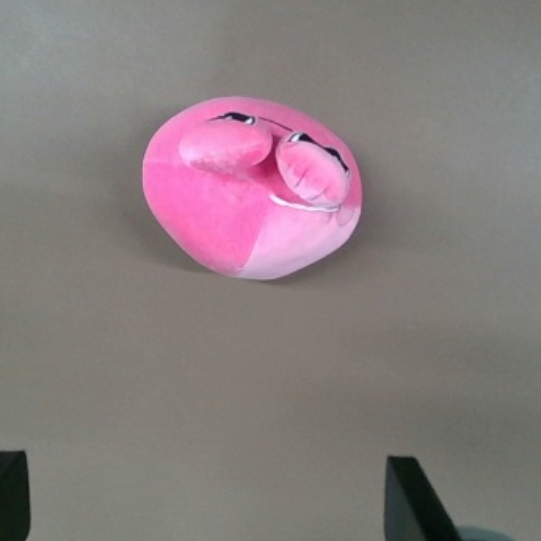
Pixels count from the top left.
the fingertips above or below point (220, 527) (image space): above
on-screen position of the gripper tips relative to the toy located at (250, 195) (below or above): below
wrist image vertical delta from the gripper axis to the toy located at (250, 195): up: 7 centimeters
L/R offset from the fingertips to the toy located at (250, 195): right: 1 centimeter
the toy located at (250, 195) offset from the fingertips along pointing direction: 29 centimeters
